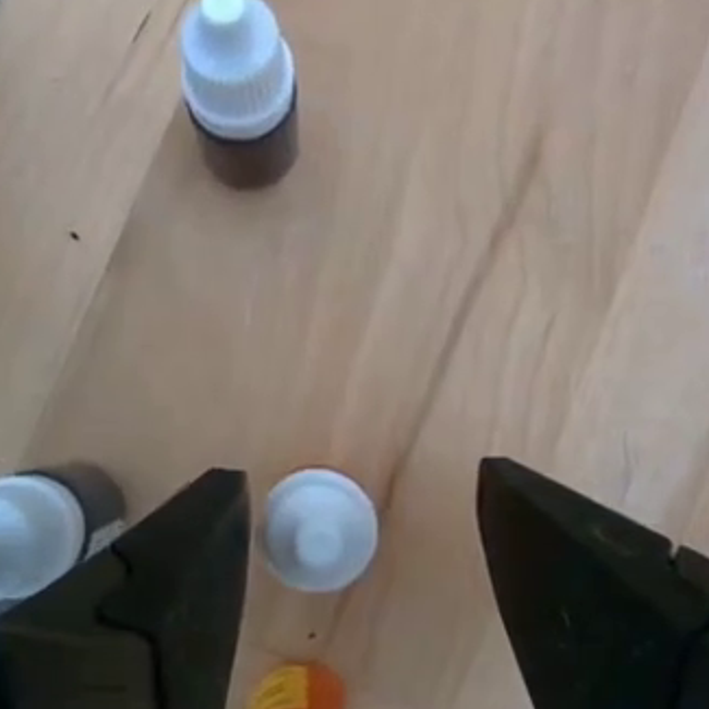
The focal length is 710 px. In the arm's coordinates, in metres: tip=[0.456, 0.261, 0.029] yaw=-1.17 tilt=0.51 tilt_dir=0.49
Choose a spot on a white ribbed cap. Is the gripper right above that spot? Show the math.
White ribbed cap: at (321, 513)
Spot straight below the gripper: (366, 484)
Offset right in the picture ~ -0.006 m
Offset up in the picture ~ -0.004 m
Picture right, in the arm's axes = (cos(yaw), sin(yaw)) = (cos(-1.17), sin(-1.17)) = (0.390, -0.921)
Picture up, in the arm's axes = (-sin(yaw), cos(yaw)) = (0.921, 0.390)
Move = offset right * picture right + offset up * picture up = -0.006 * (0.390, -0.921) + (-0.004) * (0.921, 0.390) = (-0.006, 0.004) m
New position = tip + move = (0.456, 0.261) + (-0.006, 0.004) = (0.450, 0.265) m
Length of the move = sqrt((-0.006)**2 + 0.004**2) = 0.007 m
Lined up (within 0.02 m)? 0.007 < 0.02, so yes
